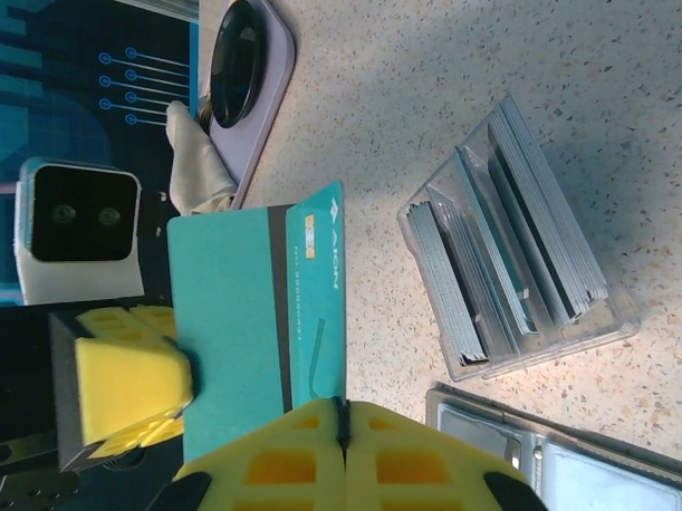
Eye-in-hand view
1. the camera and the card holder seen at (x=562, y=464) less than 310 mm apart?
Yes.
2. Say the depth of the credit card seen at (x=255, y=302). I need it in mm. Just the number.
132
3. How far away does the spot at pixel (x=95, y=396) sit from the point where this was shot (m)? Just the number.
0.138
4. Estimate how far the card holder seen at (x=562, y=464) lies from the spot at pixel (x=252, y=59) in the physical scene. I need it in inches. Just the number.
19.2
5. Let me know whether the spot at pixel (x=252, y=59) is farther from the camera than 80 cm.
No.
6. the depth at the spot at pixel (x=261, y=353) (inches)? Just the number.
5.1
